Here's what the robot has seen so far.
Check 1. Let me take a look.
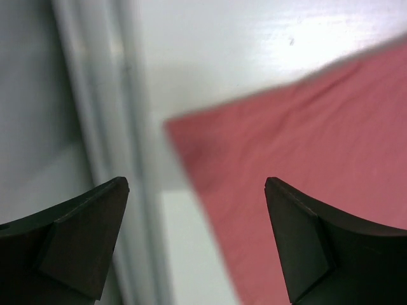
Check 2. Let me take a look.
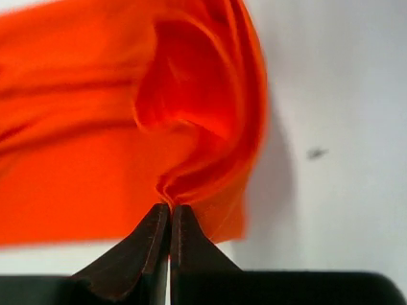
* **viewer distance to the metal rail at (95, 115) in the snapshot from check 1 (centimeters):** 20
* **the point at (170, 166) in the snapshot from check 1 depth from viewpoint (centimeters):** 22
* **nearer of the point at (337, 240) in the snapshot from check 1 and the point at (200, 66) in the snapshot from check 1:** point at (337, 240) in the snapshot from check 1
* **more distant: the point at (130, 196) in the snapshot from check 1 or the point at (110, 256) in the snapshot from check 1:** point at (130, 196) in the snapshot from check 1
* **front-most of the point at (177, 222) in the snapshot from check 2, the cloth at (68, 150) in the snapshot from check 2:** point at (177, 222) in the snapshot from check 2
